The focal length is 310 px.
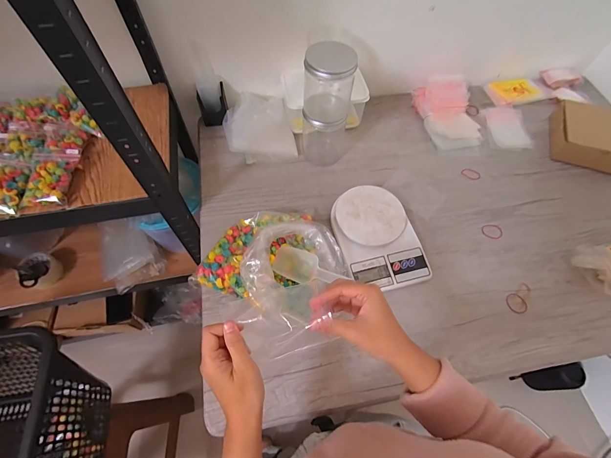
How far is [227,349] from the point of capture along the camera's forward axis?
0.34 meters

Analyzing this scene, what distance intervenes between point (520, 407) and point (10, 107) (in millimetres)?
1755

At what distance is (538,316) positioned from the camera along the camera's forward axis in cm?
55.4

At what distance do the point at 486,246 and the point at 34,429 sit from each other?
79.1cm

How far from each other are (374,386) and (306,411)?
11.2 cm

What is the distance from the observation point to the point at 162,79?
27.32 inches

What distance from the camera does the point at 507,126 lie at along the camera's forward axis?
78.1cm

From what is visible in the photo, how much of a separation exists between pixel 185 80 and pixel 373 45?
0.44 metres

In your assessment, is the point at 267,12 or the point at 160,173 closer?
the point at 160,173

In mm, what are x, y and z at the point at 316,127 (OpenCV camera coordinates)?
(22, -204, 629)

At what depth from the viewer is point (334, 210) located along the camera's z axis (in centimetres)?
62.0

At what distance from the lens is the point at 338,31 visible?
0.67 m

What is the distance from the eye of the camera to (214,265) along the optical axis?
548 mm

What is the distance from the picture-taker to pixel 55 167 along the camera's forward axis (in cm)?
54.3

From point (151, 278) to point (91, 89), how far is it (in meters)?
0.60

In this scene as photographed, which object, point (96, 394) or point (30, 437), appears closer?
point (30, 437)

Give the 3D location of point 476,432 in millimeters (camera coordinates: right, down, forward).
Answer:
(168, 201, 308)

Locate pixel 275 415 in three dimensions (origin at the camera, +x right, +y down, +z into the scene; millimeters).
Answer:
(-45, 278, 466)

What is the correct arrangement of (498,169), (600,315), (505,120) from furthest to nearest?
(505,120) > (498,169) > (600,315)

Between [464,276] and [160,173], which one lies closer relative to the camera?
[160,173]

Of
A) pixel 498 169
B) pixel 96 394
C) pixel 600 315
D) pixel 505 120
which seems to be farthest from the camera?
pixel 505 120

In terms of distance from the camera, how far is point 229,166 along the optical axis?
27.67 inches

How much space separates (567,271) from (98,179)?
35.00 inches
